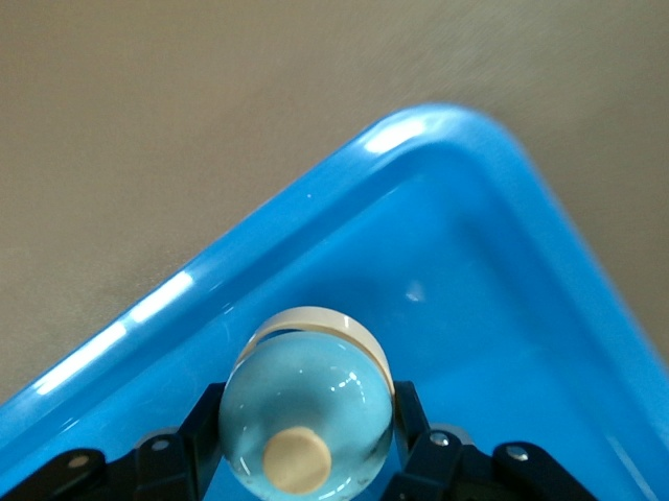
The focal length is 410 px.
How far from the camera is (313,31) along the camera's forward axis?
6.56 inches

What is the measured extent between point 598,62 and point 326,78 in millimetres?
114

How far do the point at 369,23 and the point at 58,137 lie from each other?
5.57 inches

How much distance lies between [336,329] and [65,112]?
148 mm

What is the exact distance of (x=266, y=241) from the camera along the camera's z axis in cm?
15.0

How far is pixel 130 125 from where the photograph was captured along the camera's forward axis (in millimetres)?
172

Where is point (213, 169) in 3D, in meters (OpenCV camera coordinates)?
(-0.053, -0.036, 0.174)

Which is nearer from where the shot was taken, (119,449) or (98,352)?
(98,352)

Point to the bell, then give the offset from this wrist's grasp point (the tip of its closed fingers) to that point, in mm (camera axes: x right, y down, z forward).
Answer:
(305,418), offset (2, -12, -47)

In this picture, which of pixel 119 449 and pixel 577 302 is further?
pixel 119 449

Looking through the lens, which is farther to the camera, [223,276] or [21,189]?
[21,189]

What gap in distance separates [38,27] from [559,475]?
24.1 cm

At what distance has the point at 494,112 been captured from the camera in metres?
0.171

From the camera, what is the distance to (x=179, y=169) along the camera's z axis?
174 millimetres

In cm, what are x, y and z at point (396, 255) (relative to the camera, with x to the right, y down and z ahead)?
(2.6, 0.1, 17.6)

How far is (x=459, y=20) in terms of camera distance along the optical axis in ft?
0.544

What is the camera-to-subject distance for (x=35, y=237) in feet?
0.588

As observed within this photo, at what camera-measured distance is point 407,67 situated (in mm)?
168
